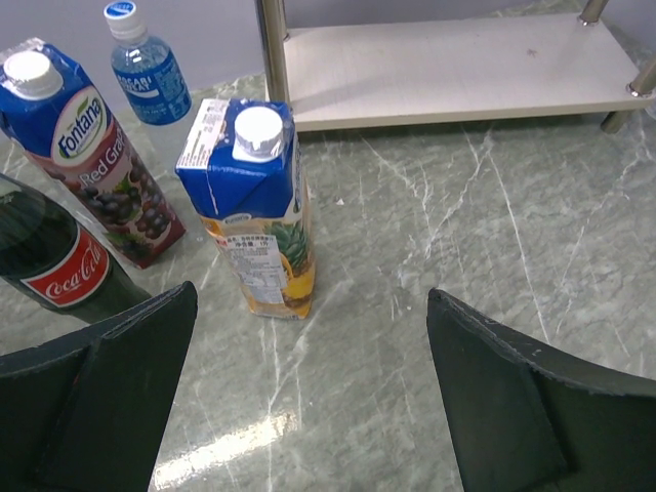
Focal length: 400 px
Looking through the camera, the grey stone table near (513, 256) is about 46.4 cm away.
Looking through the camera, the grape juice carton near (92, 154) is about 32.8 cm away.
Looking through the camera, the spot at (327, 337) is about 41.8 cm away.
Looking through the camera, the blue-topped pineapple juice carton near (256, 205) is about 26.1 cm away.
